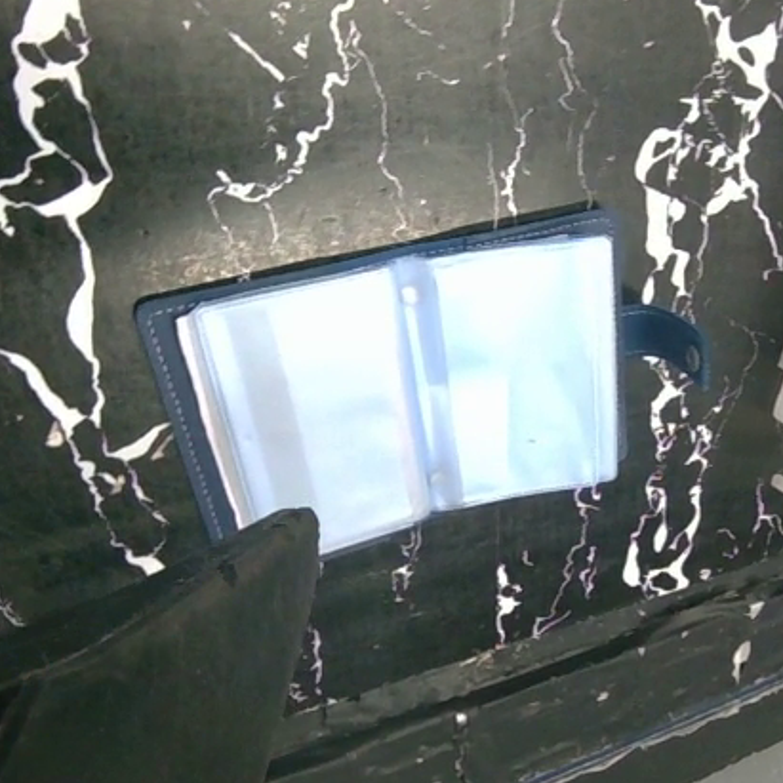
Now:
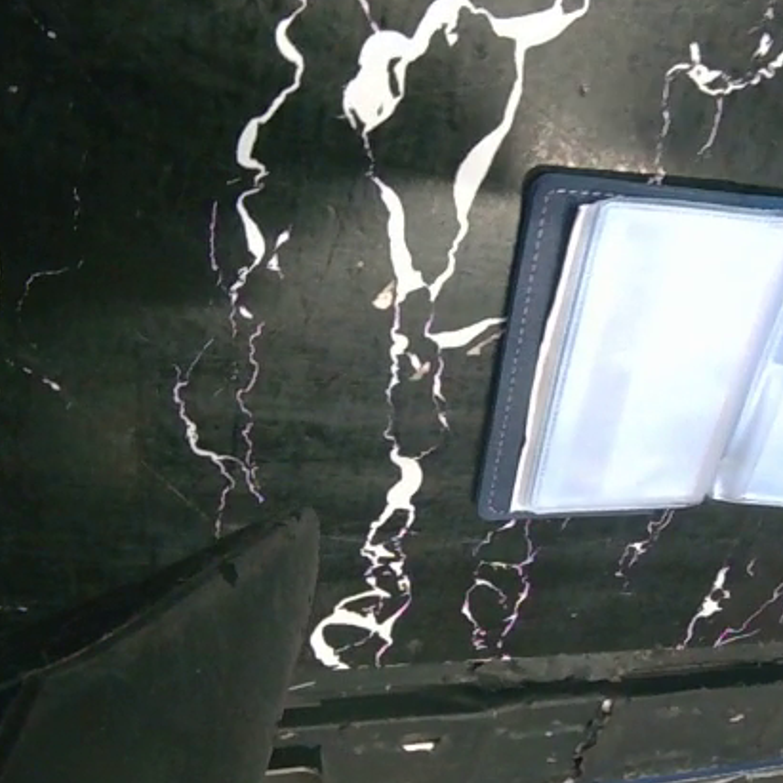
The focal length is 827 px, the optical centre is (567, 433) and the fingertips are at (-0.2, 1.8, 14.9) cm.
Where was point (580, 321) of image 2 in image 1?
[226, 405]
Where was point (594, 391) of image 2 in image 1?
[272, 455]
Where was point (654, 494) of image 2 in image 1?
[378, 522]
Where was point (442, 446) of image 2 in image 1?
[171, 538]
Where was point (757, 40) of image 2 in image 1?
[272, 151]
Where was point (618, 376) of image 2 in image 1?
[289, 437]
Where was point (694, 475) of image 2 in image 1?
[406, 496]
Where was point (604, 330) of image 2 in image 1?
[253, 406]
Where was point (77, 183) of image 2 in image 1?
out of view
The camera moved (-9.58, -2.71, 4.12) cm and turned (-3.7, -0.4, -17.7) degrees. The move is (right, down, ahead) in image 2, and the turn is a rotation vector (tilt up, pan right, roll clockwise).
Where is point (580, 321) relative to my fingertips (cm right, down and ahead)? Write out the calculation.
Match in image 1: (226, 405)
Lens distortion: small
Corrected for the turn = (226, 405) rotated by (3.7, 0.4, 17.7) degrees = (263, 250)
Parallax in x = 263 - 580 = -317 px
Pixels from centre = 263 - 567 = -304 px
Depth = (focal length * move right - pixels from centre * move ahead) / parallax = (827 * (-9.58) - (-304) * 4.12) / (-317) = (-7922.66 - (-1252.48)) / (-317) = -6670.18 / (-317) = 21.0 cm
Right of the camera = (x - centre x) * depth / focal length = (580 - 567) * 21.0 / 827 = 0.3 cm
Down from the camera = (y - centre y) * depth / focal length = (321 - 433) * 21.0 / 827 = -2.8 cm
Offset = (right, down, depth) - fingertips = (0.3, -2.8, 21.0) - (-0.2, 1.8, 14.9) = (0.5, -4.6, 6.1) cm
If I closed now, would that point be between the fingertips? no
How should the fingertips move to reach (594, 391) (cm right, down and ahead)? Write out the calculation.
Match in image 1: (272, 455)
Lens distortion: small
Corrected for the turn = (272, 455) rotated by (3.7, 0.4, 17.7) degrees = (293, 312)
Parallax in x = 293 - 594 = -301 px
Pixels from centre = 293 - 567 = -274 px
Depth = (focal length * move right - pixels from centre * move ahead) / parallax = (827 * (-9.58) - (-274) * 4.12) / (-301) = (-7922.66 - (-1128.88)) / (-301) = -6793.78 / (-301) = 22.6 cm
Right of the camera = (x - centre x) * depth / focal length = (594 - 567) * 22.6 / 827 = 0.7 cm
Down from the camera = (y - centre y) * depth / focal length = (391 - 433) * 22.6 / 827 = -1.1 cm
Offset = (right, down, depth) - fingertips = (0.7, -1.1, 22.6) - (-0.2, 1.8, 14.9) = (0.9, -2.9, 7.7) cm
If I closed now, would that point be between the fingertips? no
